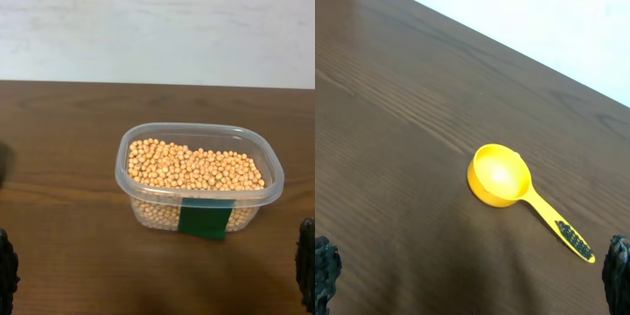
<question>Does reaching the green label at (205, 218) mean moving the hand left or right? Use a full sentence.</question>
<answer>To grasp the green label at (205, 218), the jaws have to slide right.</answer>
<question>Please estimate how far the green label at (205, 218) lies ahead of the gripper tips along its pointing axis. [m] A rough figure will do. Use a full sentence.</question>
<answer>Looking down the gripper's axis, the fingertips are behind the green label at (205, 218) by 0.15 metres.</answer>
